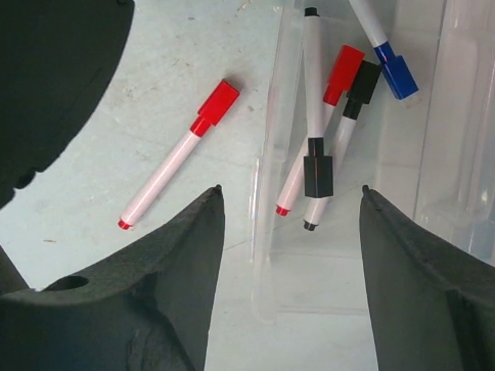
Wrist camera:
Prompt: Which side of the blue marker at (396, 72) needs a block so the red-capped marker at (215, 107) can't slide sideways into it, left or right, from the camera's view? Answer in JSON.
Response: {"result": "left"}

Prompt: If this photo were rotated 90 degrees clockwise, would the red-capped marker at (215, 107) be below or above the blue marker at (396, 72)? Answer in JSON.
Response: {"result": "above"}

